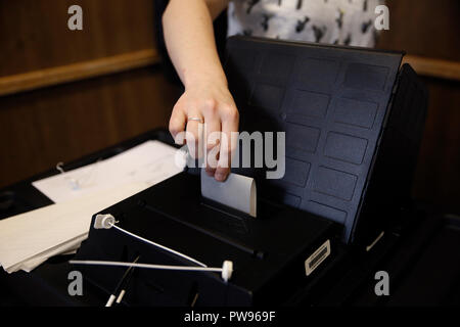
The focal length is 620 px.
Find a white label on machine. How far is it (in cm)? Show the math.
Location: (317, 258)
Endpoints: (305, 272), (329, 241)
Span in the image = sqrt((329 - 305)**2 + (272 - 241)**2) = 39 px
Real span ~ 4.7 cm
Depth = focal length * real span / span in the image = 620 * 4.7 / 39 = 74.7 cm
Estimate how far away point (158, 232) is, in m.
0.744
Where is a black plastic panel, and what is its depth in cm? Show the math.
Location: (315, 117)
Endpoints: (282, 41), (350, 237)
Span in the image = sqrt((350 - 282)**2 + (237 - 41)**2) = 207 px
Real span ~ 27.1 cm
Depth = focal length * real span / span in the image = 620 * 27.1 / 207 = 81.2 cm
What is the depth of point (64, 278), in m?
0.785
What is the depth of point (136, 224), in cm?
76.2
